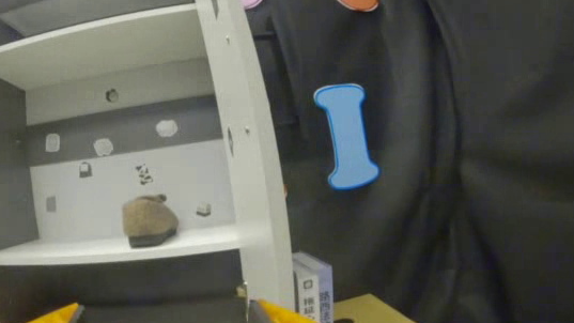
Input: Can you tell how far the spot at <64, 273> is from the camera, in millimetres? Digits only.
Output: 679
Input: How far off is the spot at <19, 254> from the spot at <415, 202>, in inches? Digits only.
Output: 40.6
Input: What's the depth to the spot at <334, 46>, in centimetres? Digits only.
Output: 96.5
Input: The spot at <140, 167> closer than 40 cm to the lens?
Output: No.
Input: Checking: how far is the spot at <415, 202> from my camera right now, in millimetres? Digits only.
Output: 1008
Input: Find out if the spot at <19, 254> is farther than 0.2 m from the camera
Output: Yes.
